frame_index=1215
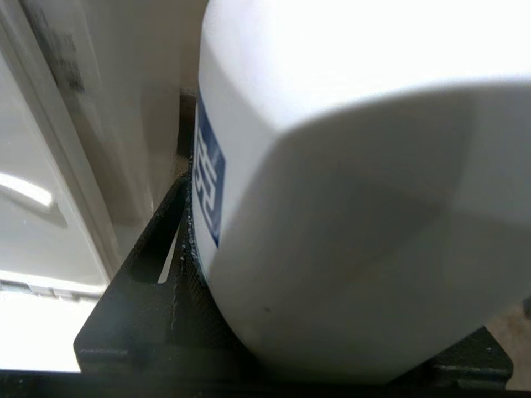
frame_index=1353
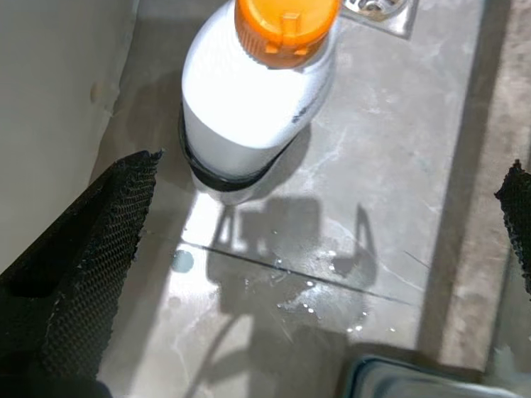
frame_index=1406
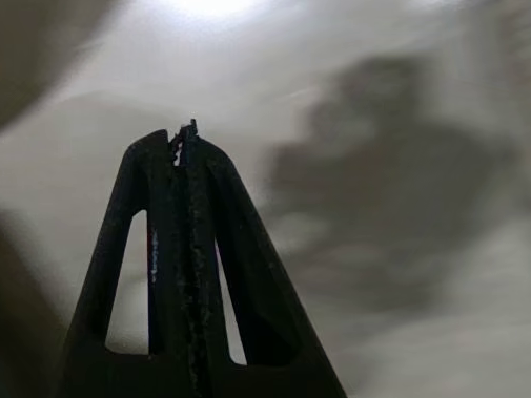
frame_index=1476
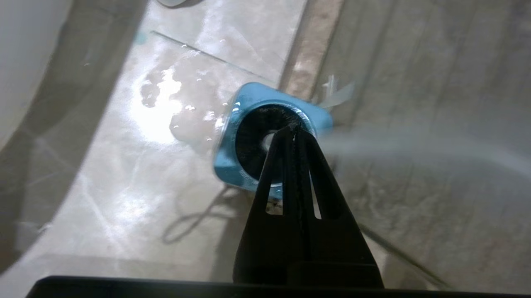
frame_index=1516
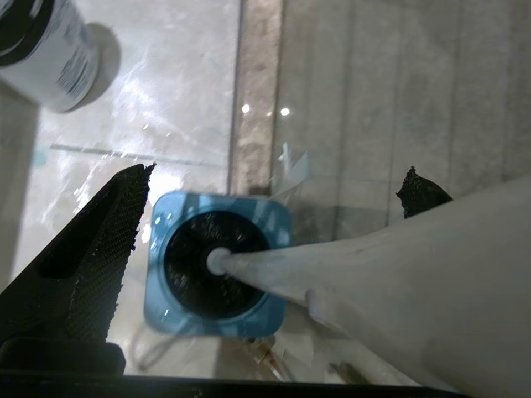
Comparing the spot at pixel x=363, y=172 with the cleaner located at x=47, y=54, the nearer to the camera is the cleaner located at x=47, y=54.
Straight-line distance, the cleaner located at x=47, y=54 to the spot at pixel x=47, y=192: 0.161 m.
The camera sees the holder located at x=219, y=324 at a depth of 0.247 m.
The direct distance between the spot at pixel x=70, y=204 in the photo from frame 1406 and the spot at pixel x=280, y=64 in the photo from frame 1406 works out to 0.215 m.
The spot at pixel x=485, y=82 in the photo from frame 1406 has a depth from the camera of 0.541 m.
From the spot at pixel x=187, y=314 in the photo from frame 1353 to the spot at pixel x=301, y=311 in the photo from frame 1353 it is 0.095 m.
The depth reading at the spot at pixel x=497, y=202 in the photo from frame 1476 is 0.518 m.
